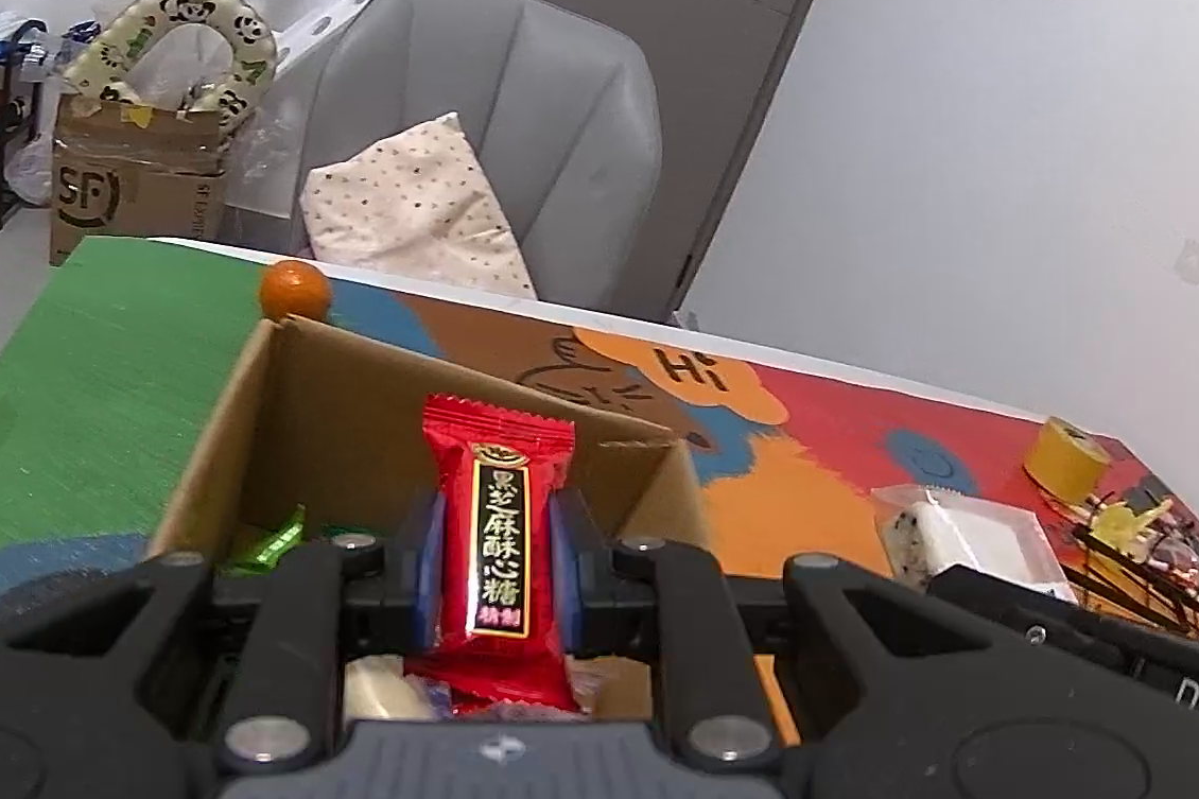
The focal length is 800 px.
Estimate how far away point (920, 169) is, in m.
1.39
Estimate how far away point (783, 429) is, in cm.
53.1
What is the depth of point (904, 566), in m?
0.18
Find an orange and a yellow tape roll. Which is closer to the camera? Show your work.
Orange: pixel (292, 288), depth ≈ 43.3 cm
Yellow tape roll: pixel (1064, 461), depth ≈ 56.9 cm
Compare the depths: 43.3 < 56.9
Closer to the camera: orange
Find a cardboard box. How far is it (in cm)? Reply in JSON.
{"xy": [315, 417], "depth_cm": 27.6}
